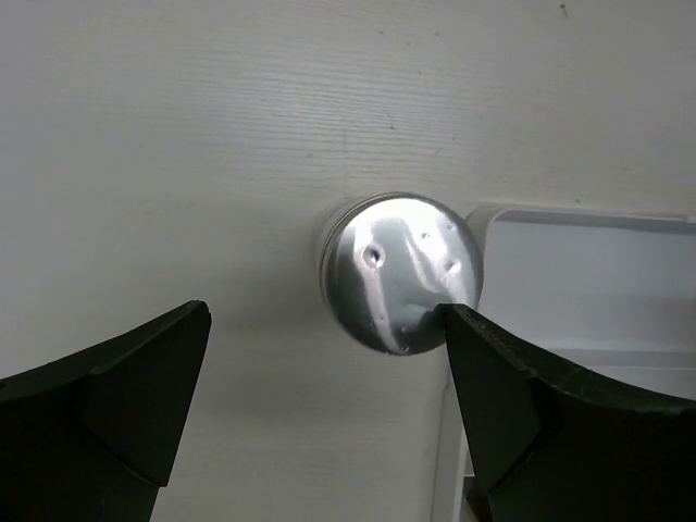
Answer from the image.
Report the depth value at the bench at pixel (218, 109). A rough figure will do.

11 inches

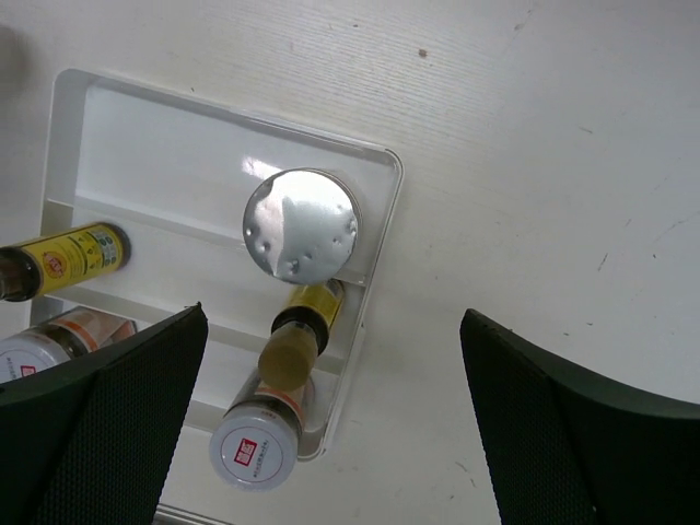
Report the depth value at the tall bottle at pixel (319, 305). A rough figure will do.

11 inches

